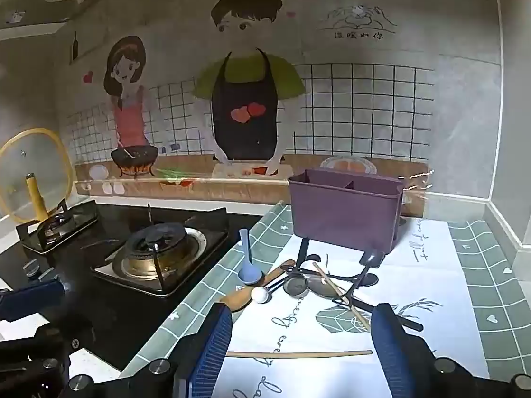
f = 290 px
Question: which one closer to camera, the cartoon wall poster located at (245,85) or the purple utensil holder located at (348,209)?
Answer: The purple utensil holder

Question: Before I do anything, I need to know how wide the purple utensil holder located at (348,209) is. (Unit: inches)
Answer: ~7.2 in

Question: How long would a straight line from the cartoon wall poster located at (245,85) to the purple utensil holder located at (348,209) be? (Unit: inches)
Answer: ~14.1 in

